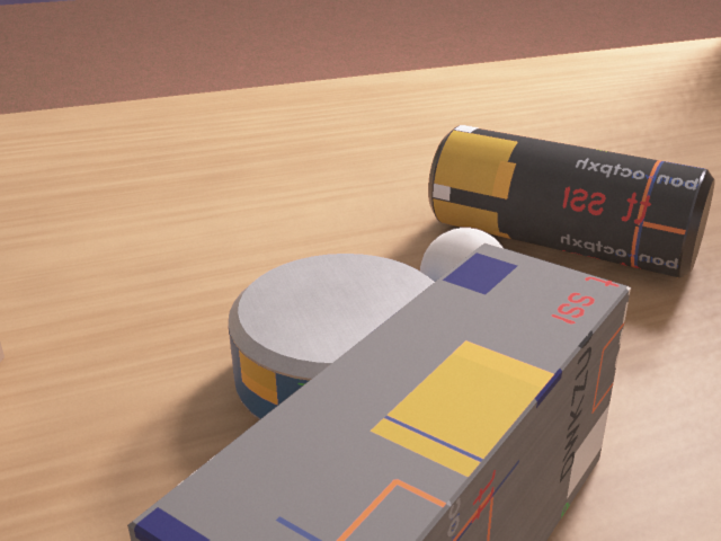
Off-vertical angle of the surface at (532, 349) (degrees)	90°
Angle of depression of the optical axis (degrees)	30°
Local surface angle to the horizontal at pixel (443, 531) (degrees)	90°
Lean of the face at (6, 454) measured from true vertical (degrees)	90°
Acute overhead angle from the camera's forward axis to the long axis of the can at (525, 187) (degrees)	60°
